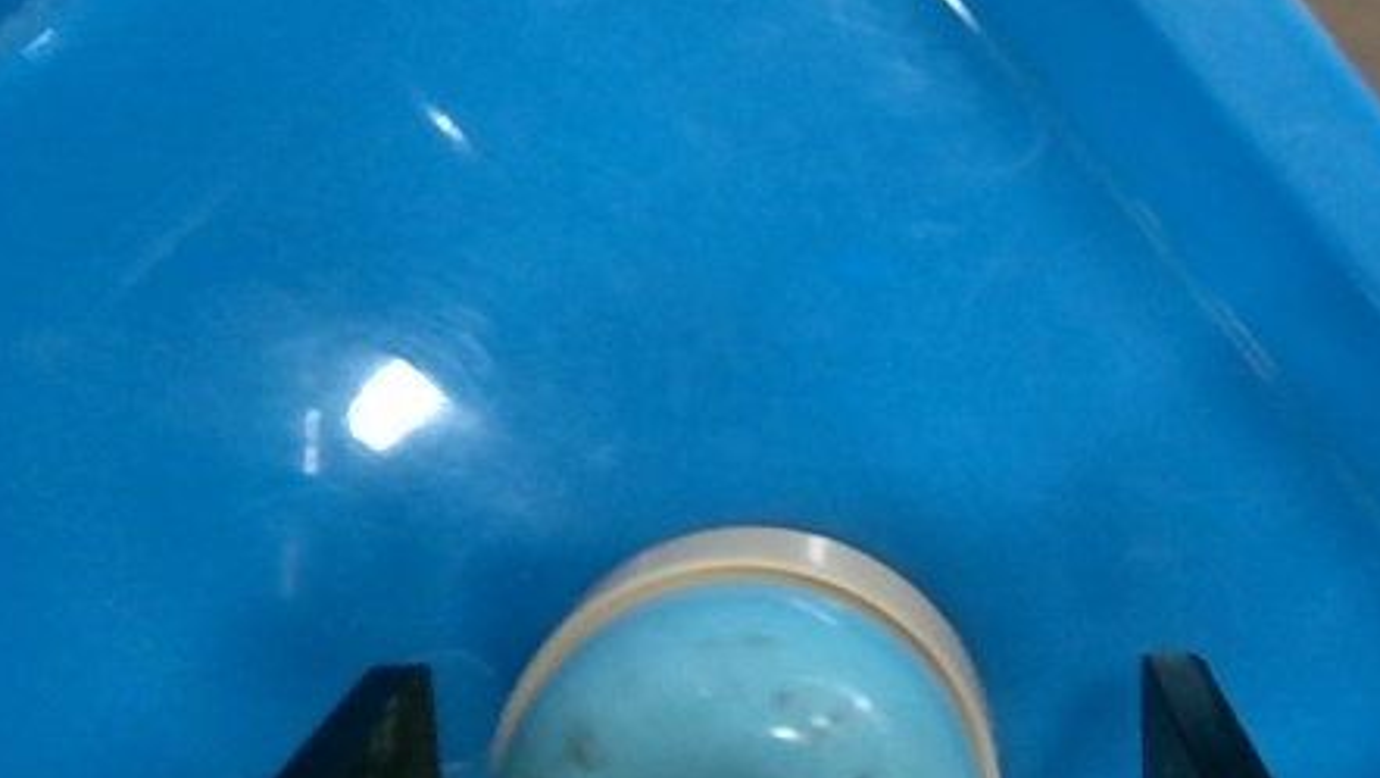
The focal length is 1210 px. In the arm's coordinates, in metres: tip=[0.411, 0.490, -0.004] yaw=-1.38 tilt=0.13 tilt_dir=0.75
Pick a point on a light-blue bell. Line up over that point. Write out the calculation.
Light-blue bell: pixel (754, 770)
Where the gripper would land: (789, 682)
Error right in the image ~ 0.001 m
Error up in the image ~ 0.005 m, ignoring height (the point only appears below the landing spot because of the viewpoint)
Image right, in the arm's axes = (cos(yaw), sin(yaw)) = (cos(-1.38), sin(-1.38)) = (0.190, -0.982)
Image up, in the arm's axes = (-sin(yaw), cos(yaw)) = (0.982, 0.190)
Move = error right * image right + error up * image up = 0.001 * (0.190, -0.982) + 0.005 * (0.982, 0.190) = (0.005, 0.000) m
Goal = tip + move = (0.411, 0.490) + (0.005, 0.000) = (0.416, 0.490) m
Distance to move = sqrt(0.005**2 + 0.000**2) = 0.005 m
Already lined up (within 0.02 m)? 0.005 < 0.02, so yes
